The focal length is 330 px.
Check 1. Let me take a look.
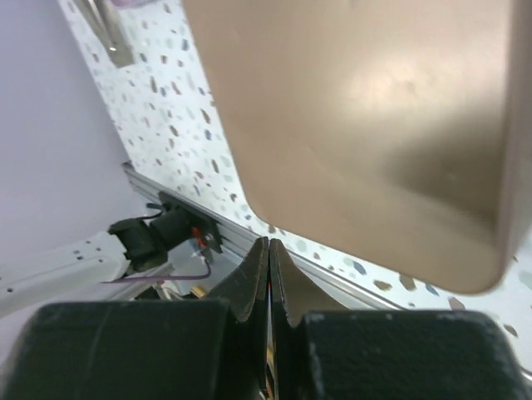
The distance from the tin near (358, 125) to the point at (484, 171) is 5 cm.
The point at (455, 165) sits 13 cm from the camera.
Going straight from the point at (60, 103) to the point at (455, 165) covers 76 cm.
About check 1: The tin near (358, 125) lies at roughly 15 cm from the camera.
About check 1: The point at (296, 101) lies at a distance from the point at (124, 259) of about 41 cm.
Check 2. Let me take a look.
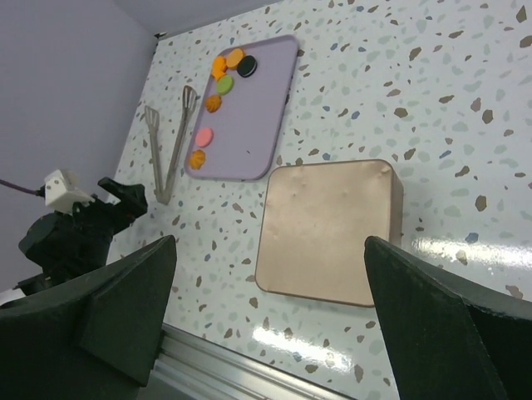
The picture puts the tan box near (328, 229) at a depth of 42 cm.
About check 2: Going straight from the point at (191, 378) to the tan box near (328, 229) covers 35 cm.
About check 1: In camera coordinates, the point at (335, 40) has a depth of 14 cm.
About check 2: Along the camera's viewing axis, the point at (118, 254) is 75 cm out.
